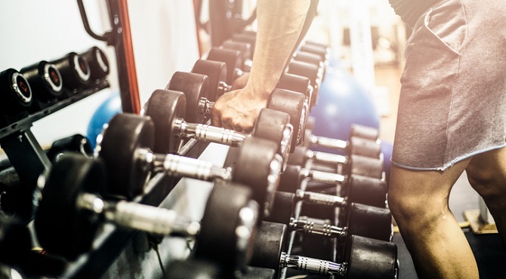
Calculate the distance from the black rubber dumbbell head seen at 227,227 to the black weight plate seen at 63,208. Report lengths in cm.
26.3 cm
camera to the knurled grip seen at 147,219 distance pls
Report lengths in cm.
101.0 cm
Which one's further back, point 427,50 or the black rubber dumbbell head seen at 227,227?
point 427,50
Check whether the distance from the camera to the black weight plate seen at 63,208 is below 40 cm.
no
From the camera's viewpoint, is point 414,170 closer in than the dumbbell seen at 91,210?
no
